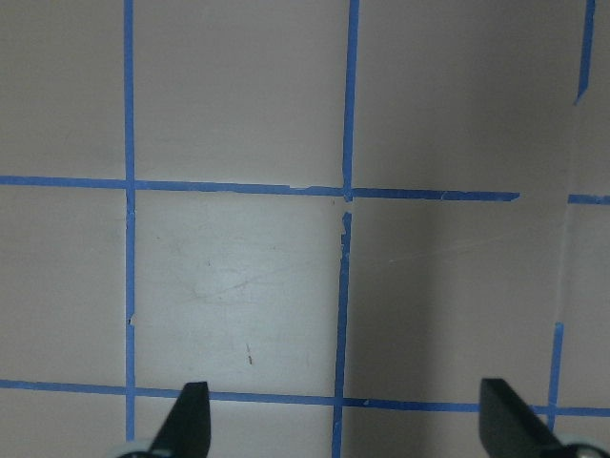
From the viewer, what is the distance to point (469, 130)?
469 mm

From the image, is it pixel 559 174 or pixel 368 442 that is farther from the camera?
pixel 368 442

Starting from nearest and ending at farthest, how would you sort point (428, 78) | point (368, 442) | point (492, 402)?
point (492, 402)
point (428, 78)
point (368, 442)

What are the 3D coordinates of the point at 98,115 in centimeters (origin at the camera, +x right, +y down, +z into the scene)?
(-22.7, -12.5, 48.1)

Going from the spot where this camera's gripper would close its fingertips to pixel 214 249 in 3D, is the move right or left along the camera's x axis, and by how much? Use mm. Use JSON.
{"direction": "left", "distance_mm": 115}

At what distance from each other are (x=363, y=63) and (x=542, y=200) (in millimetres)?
241

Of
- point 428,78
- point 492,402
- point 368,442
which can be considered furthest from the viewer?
point 368,442

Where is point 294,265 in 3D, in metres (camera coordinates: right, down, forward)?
(-0.015, 0.039, 0.491)

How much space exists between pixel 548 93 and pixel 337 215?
0.835 feet

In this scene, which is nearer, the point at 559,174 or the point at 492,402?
the point at 492,402

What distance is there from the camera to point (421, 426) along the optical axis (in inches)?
19.86

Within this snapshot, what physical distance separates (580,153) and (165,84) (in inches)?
17.66

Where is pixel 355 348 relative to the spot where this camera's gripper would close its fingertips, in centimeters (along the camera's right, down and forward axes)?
(4.2, 7.5, 33.8)

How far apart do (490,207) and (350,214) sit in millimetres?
151

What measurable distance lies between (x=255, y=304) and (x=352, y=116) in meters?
0.232

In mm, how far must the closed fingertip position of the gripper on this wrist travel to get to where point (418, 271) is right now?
344

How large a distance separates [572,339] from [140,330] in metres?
0.484

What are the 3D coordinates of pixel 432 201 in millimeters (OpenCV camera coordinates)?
(135, -31, 478)

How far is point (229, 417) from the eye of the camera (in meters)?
0.511

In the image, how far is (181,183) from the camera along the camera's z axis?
0.485m

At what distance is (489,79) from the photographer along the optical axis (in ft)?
1.520

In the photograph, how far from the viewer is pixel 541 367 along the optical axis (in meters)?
0.492

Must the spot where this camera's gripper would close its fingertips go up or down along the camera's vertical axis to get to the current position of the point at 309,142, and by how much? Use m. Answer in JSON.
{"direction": "up", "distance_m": 0.152}

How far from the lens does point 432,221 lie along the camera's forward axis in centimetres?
48.0

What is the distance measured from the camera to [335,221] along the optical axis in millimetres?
484

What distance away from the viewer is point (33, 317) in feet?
1.659
